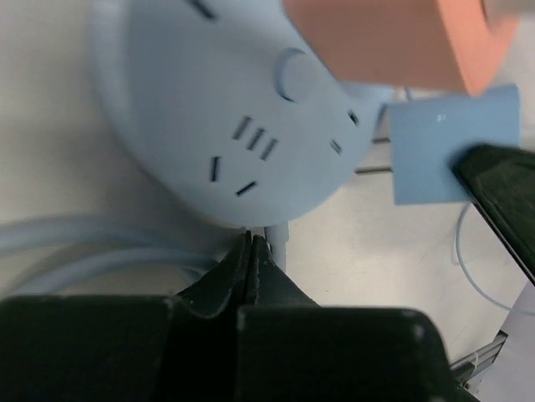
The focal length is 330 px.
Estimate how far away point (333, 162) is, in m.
0.128
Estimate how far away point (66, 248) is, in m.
0.109
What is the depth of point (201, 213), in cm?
13.4
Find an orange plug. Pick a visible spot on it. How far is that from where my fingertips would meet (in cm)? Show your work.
Where the fingertips would meet: at (253, 242), depth ≈ 14.9 cm
Orange plug: at (344, 38), depth ≈ 8.7 cm
Forward = object depth - fingertip depth = 8.7 - 14.9 = -6.2 cm
Right of the fingertips ≈ 2.7 cm
Down from the fingertips ≈ -6.2 cm
Distance = √(forward² + right² + down²) = √((-6.2)² + 2.7² + (-6.2)²) = 9.2 cm
